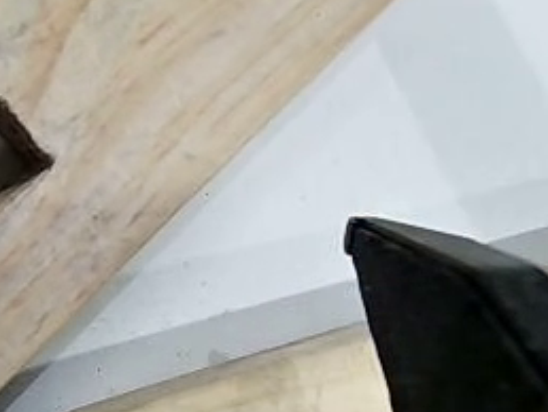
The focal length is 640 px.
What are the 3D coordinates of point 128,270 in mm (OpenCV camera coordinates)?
(-27, 12, 116)

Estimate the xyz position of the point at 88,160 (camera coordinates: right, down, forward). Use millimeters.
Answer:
(-31, -8, 105)

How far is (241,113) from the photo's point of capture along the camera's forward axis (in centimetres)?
12.2

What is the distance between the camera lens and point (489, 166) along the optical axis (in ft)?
0.528

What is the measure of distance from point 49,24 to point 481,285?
0.077 meters

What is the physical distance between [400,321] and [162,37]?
0.063 metres

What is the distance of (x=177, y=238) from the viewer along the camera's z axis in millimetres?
121

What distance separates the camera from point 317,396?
112mm

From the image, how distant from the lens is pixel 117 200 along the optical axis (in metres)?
0.107

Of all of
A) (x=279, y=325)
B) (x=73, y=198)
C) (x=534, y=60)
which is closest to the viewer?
(x=73, y=198)

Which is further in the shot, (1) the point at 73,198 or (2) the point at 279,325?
(2) the point at 279,325

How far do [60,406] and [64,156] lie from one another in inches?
1.70

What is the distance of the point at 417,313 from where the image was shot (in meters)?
0.085

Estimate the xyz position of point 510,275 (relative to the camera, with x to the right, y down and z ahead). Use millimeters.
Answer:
(24, 7, 76)

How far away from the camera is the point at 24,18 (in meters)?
0.102

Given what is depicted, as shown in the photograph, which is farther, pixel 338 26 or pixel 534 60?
pixel 534 60

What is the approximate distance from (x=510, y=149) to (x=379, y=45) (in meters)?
0.040

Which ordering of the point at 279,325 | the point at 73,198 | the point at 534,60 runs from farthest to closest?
the point at 534,60
the point at 279,325
the point at 73,198

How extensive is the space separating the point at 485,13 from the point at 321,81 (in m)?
0.051

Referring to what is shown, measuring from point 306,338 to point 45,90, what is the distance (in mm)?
67

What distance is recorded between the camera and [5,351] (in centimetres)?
9.5

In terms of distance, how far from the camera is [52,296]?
0.100m
